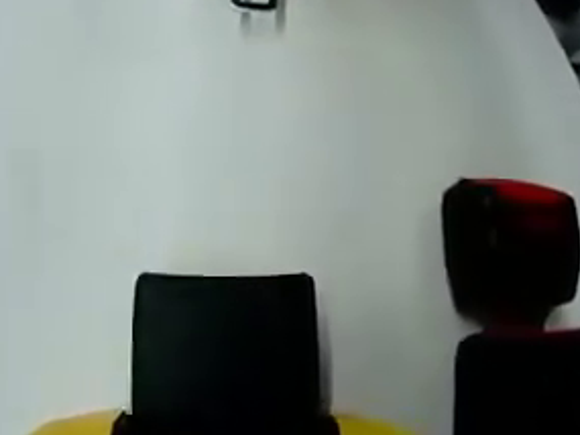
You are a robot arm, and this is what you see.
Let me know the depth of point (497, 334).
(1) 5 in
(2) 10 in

1

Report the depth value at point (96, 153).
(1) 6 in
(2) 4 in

1

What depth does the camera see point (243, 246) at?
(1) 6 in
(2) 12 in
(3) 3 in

1

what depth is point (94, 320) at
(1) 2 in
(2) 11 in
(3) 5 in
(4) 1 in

3

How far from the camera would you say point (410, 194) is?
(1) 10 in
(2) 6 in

2

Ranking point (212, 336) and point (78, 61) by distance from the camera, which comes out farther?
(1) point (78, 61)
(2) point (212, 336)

1

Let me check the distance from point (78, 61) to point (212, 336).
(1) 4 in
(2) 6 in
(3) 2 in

2

